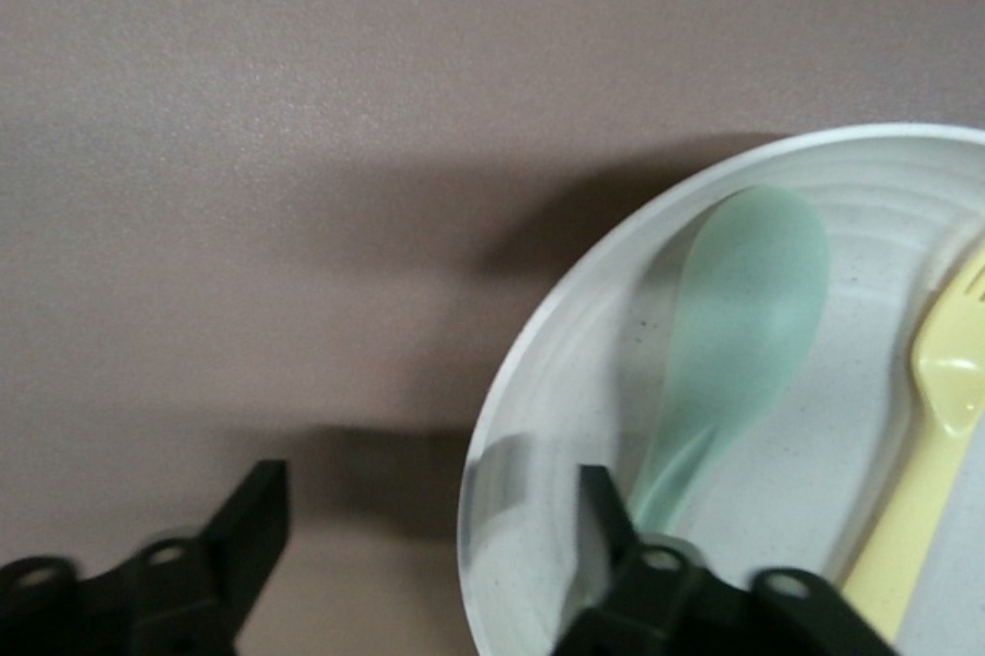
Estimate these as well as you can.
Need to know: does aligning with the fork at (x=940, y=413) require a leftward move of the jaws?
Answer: No.
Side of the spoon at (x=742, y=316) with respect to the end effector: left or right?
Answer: right
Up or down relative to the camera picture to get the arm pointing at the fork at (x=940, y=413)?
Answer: up
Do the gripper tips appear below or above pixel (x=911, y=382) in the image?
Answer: Below.
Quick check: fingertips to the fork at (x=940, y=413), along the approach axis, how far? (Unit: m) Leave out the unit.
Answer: 0.010
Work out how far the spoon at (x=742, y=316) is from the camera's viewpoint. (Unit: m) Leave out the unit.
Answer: 0.161
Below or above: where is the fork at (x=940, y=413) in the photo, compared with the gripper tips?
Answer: Above.
